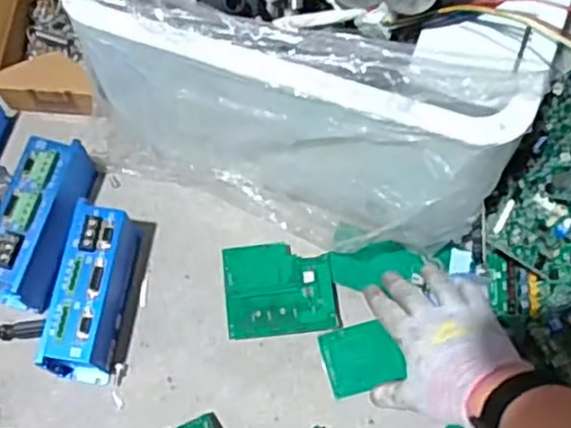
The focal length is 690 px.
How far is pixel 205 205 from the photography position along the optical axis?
2.370 ft

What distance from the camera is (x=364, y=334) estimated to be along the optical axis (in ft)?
2.195

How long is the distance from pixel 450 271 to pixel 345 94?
0.234m

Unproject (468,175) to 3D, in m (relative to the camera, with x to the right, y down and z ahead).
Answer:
(0.144, -0.028, 0.554)

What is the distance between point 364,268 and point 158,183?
23.5 cm

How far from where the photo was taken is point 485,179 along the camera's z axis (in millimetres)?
562

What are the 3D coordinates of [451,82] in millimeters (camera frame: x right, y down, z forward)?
(128, -99, 553)

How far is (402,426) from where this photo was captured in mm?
636

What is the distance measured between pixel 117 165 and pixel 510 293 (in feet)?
1.367

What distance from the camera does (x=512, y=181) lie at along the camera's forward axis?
2.257 ft

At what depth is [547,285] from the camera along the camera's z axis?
0.644 m

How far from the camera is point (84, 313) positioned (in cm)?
60.6

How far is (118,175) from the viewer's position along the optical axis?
2.420ft

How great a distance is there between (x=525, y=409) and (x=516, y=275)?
0.705 feet

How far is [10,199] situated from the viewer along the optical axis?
2.135 feet

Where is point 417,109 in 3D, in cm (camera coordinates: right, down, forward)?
(10.0, -7.6, 53.6)

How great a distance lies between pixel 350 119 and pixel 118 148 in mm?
287
